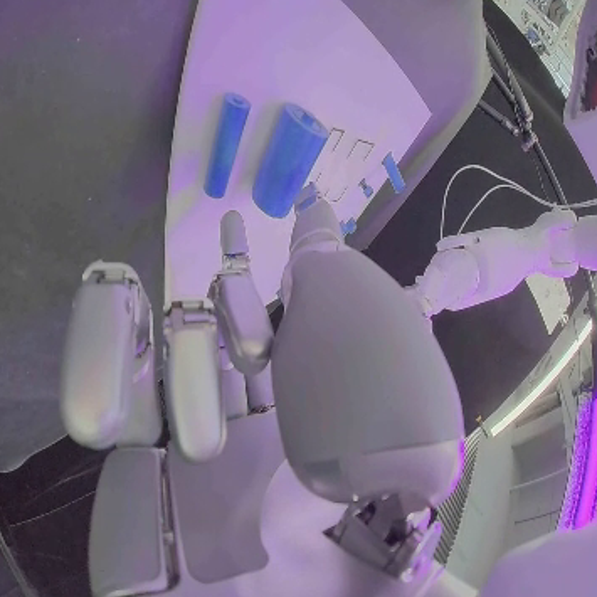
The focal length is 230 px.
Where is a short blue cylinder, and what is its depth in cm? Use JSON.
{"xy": [296, 142], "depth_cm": 12.2}
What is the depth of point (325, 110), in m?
0.153
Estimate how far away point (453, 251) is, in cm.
33.8
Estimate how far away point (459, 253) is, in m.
0.328
